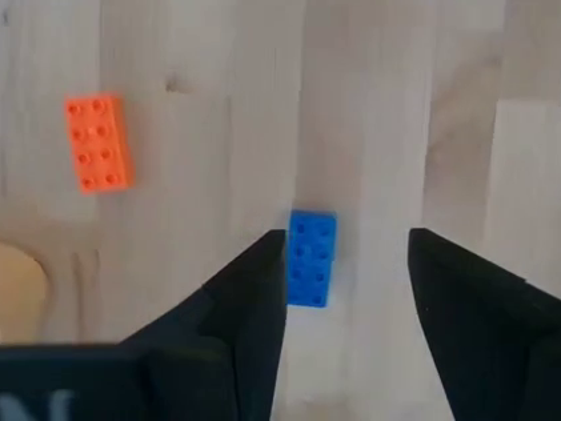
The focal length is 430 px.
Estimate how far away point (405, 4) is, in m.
0.30
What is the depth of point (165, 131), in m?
0.31
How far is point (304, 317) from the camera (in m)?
0.33
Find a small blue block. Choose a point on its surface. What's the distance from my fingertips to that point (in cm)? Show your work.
Where the fingertips would meet: at (345, 254), depth ≈ 10.9 cm
Small blue block: at (309, 257), depth ≈ 29.9 cm
Ahead = object depth - fingertip depth = 29.9 - 10.9 = 19.0 cm
Right of the fingertips ≈ -0.6 cm
Down from the fingertips ≈ 3.5 cm
Distance = √(ahead² + right² + down²) = √(19.0² + (-0.6)² + 3.5²) = 19.3 cm
